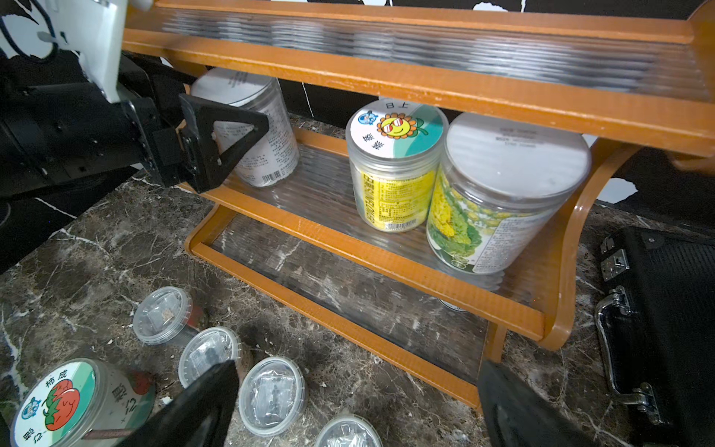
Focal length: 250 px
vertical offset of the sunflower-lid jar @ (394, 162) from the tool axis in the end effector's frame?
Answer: up 4.7 cm
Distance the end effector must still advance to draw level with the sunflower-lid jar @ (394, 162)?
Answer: approx. 12.1 cm
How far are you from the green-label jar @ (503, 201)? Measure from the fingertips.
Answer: approx. 12.1 cm
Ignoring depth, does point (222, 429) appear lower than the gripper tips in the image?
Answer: yes
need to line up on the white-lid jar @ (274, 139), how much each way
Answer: left 9.1 cm and up 4.7 cm
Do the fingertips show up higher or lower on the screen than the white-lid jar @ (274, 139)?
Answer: lower
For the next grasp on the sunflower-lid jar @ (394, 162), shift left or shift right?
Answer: right
